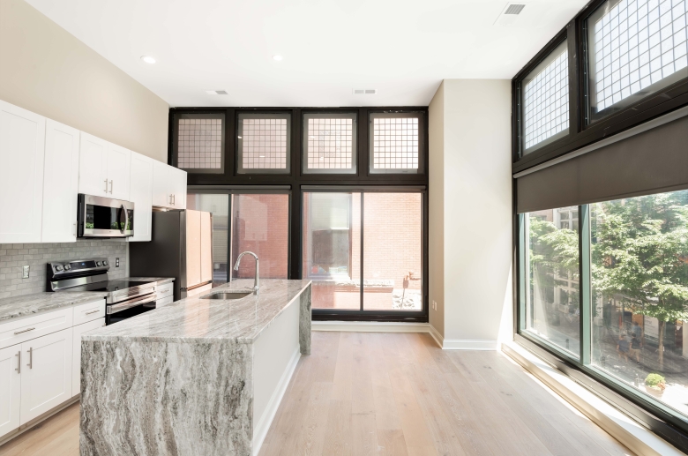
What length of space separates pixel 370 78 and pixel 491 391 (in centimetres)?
353

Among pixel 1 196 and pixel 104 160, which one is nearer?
pixel 1 196

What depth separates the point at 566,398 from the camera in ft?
9.25

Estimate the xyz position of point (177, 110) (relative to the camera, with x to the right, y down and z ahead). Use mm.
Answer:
(-2455, -1732, 4980)

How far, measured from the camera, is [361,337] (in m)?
4.55

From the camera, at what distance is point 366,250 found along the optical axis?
16.2ft

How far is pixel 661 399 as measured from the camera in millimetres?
2176

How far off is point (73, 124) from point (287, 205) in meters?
2.56

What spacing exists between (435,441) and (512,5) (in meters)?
3.36

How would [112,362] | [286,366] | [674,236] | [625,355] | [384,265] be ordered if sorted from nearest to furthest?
[112,362], [674,236], [625,355], [286,366], [384,265]

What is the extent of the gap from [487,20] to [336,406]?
3.50 m

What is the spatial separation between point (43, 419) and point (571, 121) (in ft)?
15.8

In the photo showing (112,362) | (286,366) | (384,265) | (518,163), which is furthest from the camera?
(384,265)

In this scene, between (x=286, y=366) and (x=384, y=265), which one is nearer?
(x=286, y=366)

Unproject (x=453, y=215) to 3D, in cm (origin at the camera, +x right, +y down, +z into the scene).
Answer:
(134, -15, 411)

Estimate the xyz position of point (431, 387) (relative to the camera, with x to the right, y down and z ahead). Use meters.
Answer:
(0.79, 1.44, 3.05)

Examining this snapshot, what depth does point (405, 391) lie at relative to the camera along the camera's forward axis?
9.77ft

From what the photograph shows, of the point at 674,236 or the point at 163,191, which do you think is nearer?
the point at 674,236

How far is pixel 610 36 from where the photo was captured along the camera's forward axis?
2.60m

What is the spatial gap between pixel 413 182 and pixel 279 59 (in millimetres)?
2410

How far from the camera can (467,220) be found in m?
4.10

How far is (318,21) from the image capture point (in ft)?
9.76

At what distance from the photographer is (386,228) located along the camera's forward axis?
4938 millimetres
